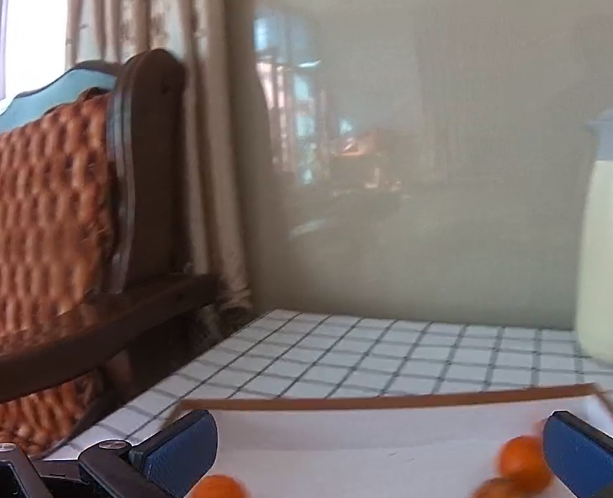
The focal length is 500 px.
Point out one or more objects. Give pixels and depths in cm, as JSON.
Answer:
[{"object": "orange woven cushion", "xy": [2, 248], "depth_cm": 74.5}, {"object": "shallow white tray", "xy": [382, 420], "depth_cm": 35.1}]

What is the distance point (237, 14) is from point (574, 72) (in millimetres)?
498

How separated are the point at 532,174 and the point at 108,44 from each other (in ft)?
2.232

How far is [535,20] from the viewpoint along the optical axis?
53.2cm

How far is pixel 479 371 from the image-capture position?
1.564 feet

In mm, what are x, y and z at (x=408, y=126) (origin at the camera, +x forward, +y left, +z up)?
(635, -131, 163)

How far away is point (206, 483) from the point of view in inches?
11.17

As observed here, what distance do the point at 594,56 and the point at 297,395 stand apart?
52.5 cm

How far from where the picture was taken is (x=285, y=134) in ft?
2.355

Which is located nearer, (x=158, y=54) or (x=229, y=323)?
(x=158, y=54)

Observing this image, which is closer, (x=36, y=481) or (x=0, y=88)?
(x=36, y=481)

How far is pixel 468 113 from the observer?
595 millimetres

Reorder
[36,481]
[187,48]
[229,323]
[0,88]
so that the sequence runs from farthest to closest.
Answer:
[0,88] > [229,323] > [187,48] > [36,481]

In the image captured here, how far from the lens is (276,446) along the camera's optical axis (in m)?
0.366

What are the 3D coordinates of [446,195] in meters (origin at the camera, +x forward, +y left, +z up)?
(0.628, -0.179, 0.071)

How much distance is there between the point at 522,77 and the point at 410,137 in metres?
0.168

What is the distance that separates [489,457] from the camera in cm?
32.3

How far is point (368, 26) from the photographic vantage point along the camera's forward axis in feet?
2.078
